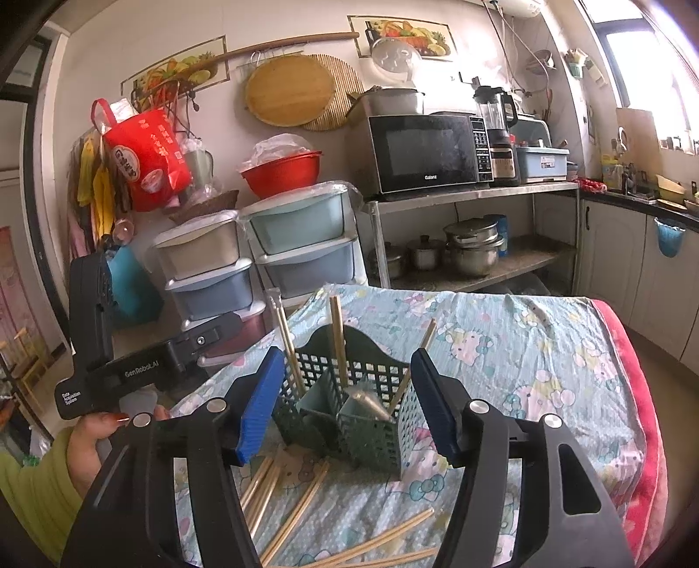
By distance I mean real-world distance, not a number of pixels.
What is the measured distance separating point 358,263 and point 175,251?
621mm

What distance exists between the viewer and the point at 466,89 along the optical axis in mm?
1013

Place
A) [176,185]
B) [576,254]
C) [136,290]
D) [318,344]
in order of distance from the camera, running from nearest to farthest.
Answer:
[318,344]
[176,185]
[136,290]
[576,254]

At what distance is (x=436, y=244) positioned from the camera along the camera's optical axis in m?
1.104

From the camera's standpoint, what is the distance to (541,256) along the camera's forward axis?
3.392 feet

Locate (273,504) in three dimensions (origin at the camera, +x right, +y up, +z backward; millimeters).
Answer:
(-86, -254, -228)

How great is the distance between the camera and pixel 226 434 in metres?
0.067

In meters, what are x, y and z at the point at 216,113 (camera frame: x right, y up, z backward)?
(-0.553, 0.735, -0.859)

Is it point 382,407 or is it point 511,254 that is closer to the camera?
point 382,407

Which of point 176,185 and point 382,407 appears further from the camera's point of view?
point 176,185

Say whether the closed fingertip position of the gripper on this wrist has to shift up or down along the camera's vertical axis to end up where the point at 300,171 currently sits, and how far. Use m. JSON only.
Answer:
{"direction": "up", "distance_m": 0.394}

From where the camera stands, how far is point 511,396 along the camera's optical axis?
0.301m

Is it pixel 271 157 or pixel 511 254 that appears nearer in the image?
pixel 271 157

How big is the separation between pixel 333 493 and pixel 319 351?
0.575 ft

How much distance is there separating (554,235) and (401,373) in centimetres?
151.9

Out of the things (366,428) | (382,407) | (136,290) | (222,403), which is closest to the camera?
(222,403)

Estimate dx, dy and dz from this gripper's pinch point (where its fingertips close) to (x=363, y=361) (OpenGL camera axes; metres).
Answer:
(0.017, -0.045, -0.159)

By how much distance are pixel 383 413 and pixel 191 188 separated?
3.555 ft

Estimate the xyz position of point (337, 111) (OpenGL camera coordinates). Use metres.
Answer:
(-0.040, 0.733, -0.945)

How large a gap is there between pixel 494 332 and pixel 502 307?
3.79 inches

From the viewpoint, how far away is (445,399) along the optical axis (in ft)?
0.267

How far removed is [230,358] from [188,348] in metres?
0.849

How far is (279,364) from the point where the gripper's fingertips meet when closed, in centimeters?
3.5

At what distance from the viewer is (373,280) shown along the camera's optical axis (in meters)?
1.001

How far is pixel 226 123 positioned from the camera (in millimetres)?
889

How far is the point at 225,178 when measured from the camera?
3.200 feet

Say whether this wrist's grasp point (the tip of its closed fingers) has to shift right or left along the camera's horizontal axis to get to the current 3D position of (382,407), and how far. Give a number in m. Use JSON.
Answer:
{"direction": "right", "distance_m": 0.027}
